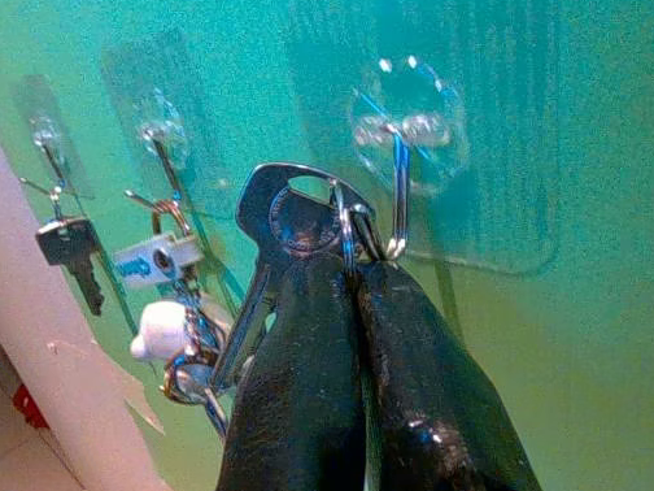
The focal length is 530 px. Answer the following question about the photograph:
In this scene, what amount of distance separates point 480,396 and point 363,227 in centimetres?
4.9

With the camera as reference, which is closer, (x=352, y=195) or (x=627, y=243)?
(x=627, y=243)

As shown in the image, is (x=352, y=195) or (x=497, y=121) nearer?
(x=497, y=121)

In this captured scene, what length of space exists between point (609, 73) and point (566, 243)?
29 mm

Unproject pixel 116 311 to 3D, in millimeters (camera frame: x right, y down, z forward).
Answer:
(-118, 37, 286)

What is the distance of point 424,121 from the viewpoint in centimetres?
9.9

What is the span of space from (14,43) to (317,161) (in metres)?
0.17

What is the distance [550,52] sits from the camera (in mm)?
78

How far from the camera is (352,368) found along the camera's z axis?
0.07 m

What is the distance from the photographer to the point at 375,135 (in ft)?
0.35

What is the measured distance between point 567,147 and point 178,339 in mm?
136

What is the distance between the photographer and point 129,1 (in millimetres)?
143

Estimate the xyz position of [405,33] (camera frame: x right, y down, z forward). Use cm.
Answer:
(1.4, -3.8, 9.3)

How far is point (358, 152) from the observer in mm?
112

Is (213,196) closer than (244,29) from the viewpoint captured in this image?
No

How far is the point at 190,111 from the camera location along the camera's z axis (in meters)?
0.15

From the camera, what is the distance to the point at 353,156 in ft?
0.37

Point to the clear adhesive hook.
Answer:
(401, 144)
